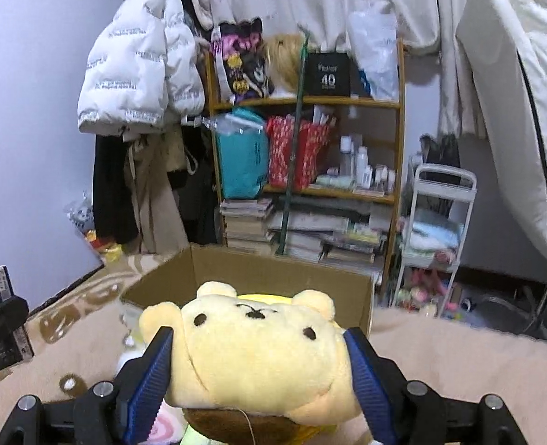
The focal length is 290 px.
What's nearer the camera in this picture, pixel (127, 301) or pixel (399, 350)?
Pixel (127, 301)
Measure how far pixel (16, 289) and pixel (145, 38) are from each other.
~112.1 cm
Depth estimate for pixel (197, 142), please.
~121.1 cm
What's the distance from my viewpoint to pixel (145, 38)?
~72.2 cm
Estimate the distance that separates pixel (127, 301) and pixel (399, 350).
~34.0 cm
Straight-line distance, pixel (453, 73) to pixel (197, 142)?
~109.7 cm
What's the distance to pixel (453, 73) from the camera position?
~80.5 cm
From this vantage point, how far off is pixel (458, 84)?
~81.0 cm
